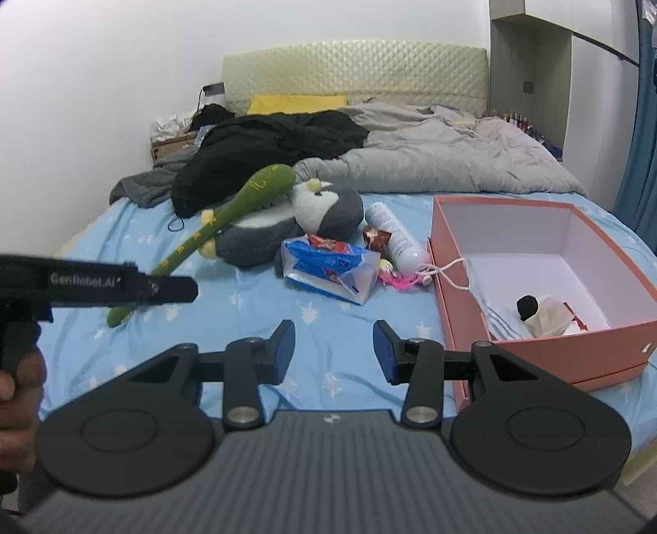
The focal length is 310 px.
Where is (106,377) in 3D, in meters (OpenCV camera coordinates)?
(-0.329, 0.178, 0.323)

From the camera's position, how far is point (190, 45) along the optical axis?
165.7 centimetres

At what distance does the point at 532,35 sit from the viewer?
1336mm

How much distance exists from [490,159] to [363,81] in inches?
48.68

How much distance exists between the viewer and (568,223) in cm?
47.1

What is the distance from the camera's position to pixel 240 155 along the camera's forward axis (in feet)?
2.31

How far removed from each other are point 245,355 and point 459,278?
305 millimetres

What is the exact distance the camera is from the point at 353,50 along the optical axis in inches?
64.50

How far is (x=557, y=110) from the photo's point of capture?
140.6 centimetres

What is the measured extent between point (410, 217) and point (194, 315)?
48.6cm

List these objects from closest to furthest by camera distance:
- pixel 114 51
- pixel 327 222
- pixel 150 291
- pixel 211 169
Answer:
pixel 150 291, pixel 327 222, pixel 211 169, pixel 114 51

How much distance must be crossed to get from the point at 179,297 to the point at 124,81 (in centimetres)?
194.5

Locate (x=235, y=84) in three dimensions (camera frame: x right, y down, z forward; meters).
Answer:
(-0.675, -1.172, 1.791)

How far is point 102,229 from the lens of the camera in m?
0.73

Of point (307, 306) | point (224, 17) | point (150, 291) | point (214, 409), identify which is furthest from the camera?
point (224, 17)

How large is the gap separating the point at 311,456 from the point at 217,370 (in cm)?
5.0

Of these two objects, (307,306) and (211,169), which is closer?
(307,306)

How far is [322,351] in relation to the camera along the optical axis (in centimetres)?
37.8

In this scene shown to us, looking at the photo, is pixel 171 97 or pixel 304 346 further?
pixel 171 97

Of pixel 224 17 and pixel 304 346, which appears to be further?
pixel 224 17

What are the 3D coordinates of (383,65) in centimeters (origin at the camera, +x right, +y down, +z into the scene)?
(31.7, -121.0, 166.7)

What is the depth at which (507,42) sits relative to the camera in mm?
1441

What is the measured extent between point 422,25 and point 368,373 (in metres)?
2.11
